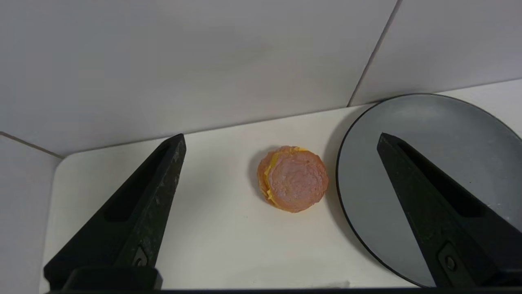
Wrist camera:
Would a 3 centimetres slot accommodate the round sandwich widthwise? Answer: No
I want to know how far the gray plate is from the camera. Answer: 31.7 centimetres
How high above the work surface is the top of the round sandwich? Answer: 5.4 centimetres
